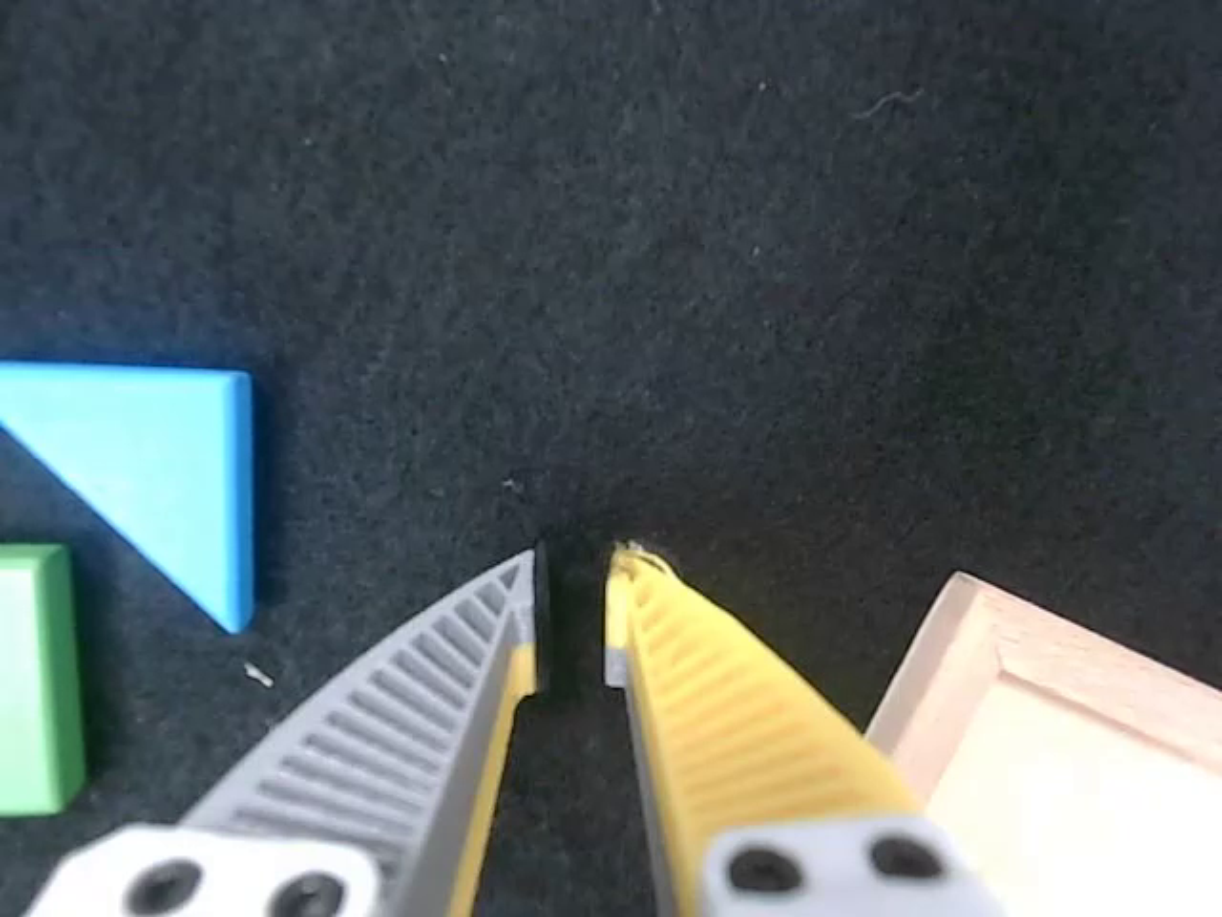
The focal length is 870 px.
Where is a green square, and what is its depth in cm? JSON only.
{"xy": [41, 682], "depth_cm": 11.3}
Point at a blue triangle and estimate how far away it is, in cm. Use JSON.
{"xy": [149, 444], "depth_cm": 11.0}
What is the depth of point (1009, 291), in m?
0.13
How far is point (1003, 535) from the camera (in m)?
0.13
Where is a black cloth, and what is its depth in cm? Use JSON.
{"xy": [825, 297], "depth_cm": 12.4}
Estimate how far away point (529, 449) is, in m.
0.12
